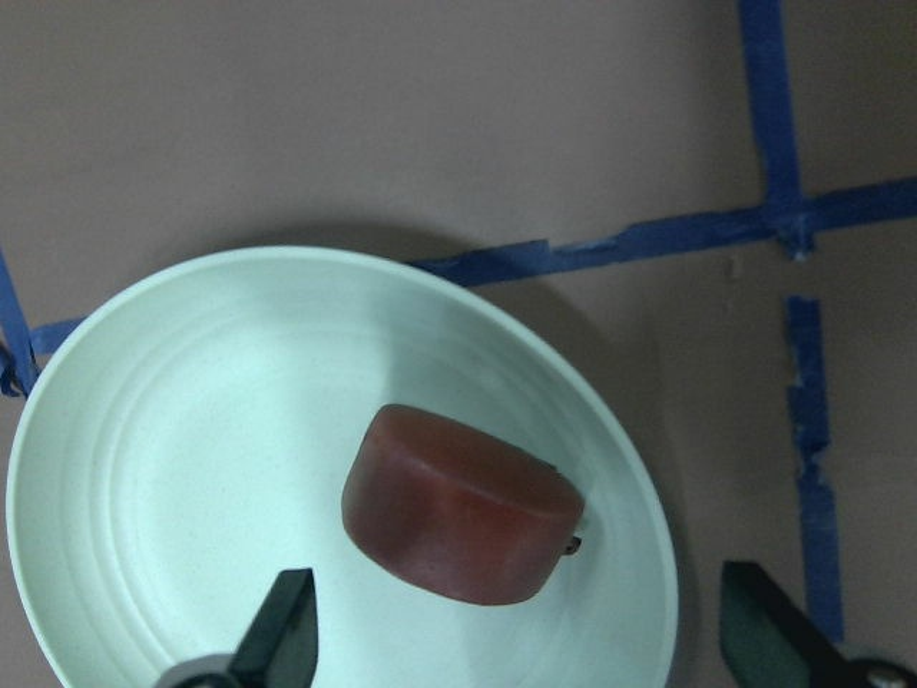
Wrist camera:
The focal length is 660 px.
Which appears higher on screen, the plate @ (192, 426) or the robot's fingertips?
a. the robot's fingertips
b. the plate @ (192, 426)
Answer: b
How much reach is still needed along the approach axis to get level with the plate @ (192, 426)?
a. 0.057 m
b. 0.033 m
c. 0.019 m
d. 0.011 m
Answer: a
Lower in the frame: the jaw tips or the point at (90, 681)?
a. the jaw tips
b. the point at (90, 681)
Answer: b
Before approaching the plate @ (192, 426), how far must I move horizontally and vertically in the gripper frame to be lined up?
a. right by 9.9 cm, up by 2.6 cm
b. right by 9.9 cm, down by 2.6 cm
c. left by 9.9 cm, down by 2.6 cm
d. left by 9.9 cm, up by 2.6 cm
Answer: d
